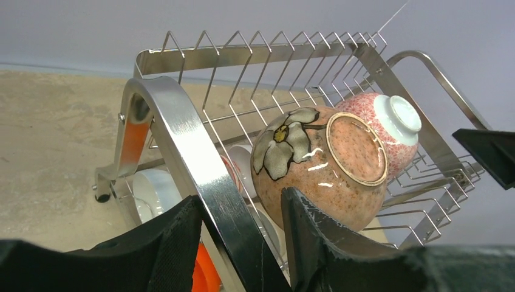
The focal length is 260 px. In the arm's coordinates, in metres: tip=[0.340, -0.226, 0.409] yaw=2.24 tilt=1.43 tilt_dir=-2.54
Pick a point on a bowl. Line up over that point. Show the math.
Bowl: pixel (154, 188)
Going straight down, the gripper lands at: (153, 277)
Gap right in the picture: about -0.037 m
Gap up in the picture: about 0.105 m
Picture right, in the arm's axes = (cos(yaw), sin(yaw)) = (cos(2.24), sin(2.24)) = (-0.620, 0.784)
Picture up, in the arm's axes = (-sin(yaw), cos(yaw)) = (-0.784, -0.620)
Move = gap right * picture right + gap up * picture up = -0.037 * (-0.620, 0.784) + 0.105 * (-0.784, -0.620) = (-0.059, -0.094) m
New position = tip + move = (0.340, -0.226) + (-0.059, -0.094) = (0.281, -0.320) m
Distance to move = sqrt((-0.059)^2 + (-0.094)^2) = 0.111 m
Lined up already (within 0.02 m)? 0.111 >= 0.02, so no
